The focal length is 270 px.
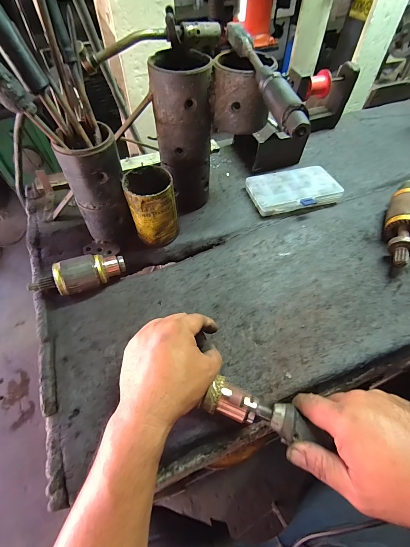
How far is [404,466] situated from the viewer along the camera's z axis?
209 millimetres

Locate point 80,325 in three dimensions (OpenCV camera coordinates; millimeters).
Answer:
(-184, 77, 402)

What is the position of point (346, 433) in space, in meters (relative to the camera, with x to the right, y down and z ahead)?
(0.123, 0.139, 0.236)

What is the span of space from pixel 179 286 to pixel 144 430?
9.09 inches

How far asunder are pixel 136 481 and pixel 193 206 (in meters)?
0.423

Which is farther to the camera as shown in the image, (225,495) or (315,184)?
(225,495)

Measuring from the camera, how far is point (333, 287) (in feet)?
1.462

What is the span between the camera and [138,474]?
240 millimetres

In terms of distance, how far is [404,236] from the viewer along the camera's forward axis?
0.446m

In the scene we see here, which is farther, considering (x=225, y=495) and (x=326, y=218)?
(x=225, y=495)

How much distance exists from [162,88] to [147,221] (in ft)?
0.597

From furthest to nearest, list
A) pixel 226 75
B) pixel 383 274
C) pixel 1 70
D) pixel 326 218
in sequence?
pixel 326 218 → pixel 383 274 → pixel 226 75 → pixel 1 70

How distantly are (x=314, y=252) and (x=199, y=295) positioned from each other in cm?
22.2

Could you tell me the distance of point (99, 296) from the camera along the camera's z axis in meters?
0.428

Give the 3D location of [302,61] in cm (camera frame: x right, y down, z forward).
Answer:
(36.3, -79.2, 101.3)

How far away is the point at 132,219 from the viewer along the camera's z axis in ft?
1.507

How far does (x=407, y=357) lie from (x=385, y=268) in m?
0.146

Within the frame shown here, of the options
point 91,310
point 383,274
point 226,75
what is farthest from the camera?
point 383,274

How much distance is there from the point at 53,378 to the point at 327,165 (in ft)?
2.203

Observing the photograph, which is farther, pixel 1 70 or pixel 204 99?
pixel 204 99

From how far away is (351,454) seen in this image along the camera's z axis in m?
0.230

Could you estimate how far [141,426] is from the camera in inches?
9.86

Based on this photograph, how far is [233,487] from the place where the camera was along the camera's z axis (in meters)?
0.950
